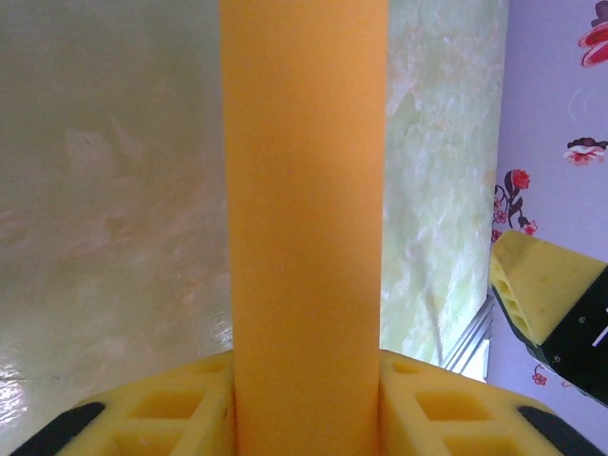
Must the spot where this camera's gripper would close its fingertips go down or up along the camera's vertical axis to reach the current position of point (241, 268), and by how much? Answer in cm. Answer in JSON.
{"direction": "up", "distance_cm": 2.3}

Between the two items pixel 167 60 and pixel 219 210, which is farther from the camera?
pixel 219 210

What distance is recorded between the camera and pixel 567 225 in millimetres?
521

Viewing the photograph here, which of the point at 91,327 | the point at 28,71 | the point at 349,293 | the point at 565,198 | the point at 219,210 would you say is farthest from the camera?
the point at 565,198

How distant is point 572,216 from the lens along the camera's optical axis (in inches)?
20.24

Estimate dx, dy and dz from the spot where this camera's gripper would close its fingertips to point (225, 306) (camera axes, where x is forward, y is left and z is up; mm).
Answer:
(73, 36, -6)

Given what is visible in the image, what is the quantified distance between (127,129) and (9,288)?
0.194ft

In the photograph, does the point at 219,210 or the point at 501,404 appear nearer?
the point at 501,404

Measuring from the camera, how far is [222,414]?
0.067 m

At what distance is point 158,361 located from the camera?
0.144 metres

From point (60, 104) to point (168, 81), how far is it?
38 mm

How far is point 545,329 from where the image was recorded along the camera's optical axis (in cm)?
20.0

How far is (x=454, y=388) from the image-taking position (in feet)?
0.231

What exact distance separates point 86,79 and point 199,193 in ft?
0.177

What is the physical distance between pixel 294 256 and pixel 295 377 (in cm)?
2.0

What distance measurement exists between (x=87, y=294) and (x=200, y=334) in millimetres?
52

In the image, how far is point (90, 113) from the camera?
0.377 ft

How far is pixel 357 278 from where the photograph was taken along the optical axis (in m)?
0.060

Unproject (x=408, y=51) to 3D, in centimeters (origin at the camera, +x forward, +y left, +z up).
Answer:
(27.1, -7.7, 12.9)

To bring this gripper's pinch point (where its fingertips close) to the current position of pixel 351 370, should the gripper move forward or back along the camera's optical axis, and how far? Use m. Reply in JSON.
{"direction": "back", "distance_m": 0.032}

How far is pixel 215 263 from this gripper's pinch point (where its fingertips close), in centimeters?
7.7

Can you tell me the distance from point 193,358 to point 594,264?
0.688ft

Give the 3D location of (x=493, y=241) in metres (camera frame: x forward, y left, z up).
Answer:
(0.583, -0.297, -0.022)

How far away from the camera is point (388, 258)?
0.288 meters

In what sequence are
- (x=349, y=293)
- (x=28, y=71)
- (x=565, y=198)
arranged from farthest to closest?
(x=565, y=198)
(x=28, y=71)
(x=349, y=293)

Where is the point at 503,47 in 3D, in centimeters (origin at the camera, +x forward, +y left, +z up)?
(46.8, -25.3, 22.8)

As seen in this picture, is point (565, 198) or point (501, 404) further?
point (565, 198)
